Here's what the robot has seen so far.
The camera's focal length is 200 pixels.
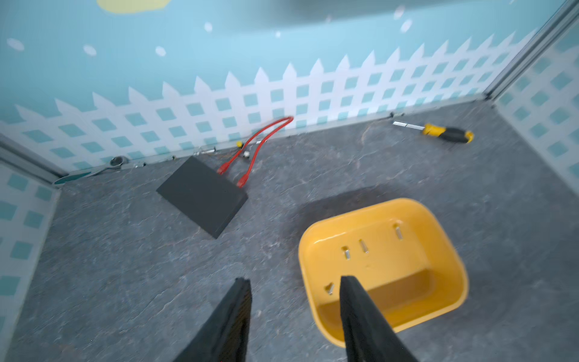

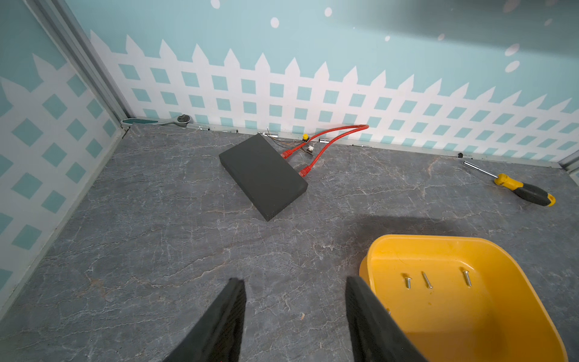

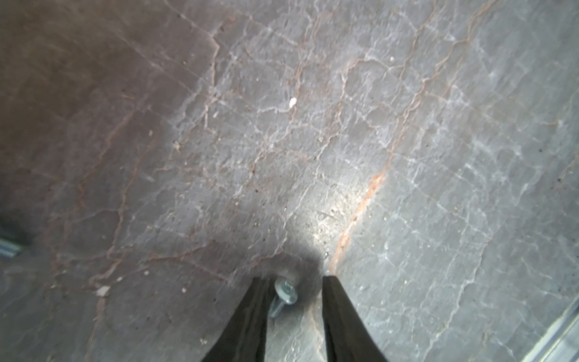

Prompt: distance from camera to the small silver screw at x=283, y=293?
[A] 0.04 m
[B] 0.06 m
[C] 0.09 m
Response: C

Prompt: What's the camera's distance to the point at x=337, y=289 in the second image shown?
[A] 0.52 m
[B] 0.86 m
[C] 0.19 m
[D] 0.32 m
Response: D

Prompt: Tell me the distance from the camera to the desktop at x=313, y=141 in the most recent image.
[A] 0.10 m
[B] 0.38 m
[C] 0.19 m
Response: A

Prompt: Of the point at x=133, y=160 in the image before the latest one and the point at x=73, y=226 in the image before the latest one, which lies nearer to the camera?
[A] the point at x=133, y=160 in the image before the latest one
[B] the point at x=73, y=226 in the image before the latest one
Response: B

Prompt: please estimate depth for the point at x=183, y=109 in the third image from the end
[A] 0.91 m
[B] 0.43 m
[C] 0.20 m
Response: B

